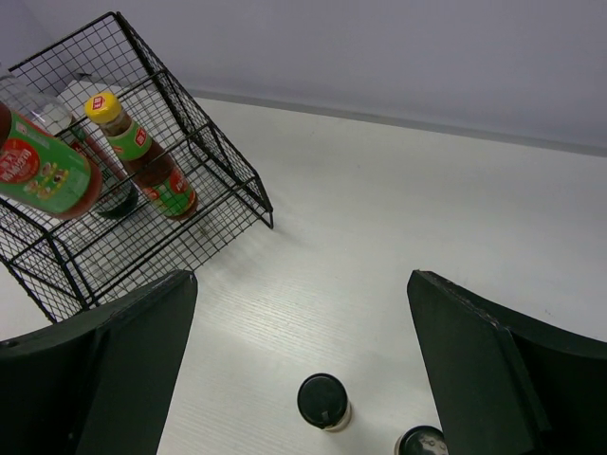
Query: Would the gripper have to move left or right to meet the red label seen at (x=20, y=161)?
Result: Left
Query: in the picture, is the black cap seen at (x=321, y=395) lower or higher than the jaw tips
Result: Lower
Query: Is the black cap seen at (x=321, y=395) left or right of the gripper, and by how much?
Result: 17 millimetres to the right
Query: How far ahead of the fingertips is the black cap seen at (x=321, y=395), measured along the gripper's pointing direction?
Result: 11 millimetres
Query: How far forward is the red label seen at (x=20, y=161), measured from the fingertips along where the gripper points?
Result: 139 millimetres
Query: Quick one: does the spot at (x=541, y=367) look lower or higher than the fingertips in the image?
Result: Lower
